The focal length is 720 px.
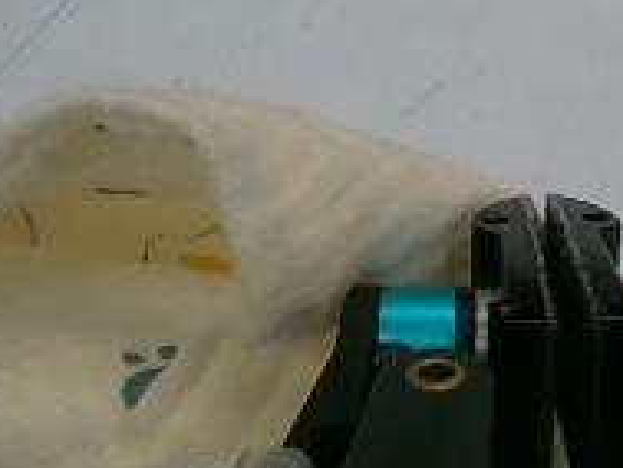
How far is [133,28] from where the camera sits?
0.236 metres

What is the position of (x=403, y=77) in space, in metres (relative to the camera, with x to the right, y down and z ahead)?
(0.026, -0.043, 0.194)

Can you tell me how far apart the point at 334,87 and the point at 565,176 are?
0.070 meters

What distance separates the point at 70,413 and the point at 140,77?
4.22 inches

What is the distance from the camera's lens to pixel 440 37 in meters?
0.199

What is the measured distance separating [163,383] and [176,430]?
1.3 centimetres

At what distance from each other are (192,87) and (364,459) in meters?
0.169

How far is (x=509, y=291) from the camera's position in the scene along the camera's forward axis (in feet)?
0.264

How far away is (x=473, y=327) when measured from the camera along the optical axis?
84 millimetres

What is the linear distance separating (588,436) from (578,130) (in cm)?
11.0

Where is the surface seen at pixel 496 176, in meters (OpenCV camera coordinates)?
(0.045, -0.014, 0.168)

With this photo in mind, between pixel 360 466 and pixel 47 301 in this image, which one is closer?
pixel 360 466

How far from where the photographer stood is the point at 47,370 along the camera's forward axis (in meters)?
0.160

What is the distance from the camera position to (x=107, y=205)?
0.178 m

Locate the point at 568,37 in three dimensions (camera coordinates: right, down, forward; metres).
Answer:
(0.070, -0.054, 0.186)

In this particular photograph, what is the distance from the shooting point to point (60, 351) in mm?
164

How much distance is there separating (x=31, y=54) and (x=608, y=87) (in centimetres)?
17.4

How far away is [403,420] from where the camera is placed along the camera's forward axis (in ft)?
0.207

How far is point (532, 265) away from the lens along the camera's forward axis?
0.278ft
